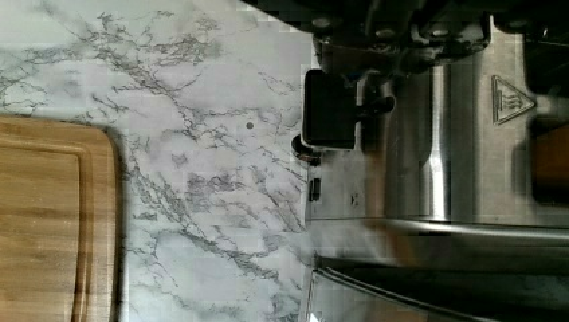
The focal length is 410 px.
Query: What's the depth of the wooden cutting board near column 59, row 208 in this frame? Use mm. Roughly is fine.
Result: 302 millimetres.
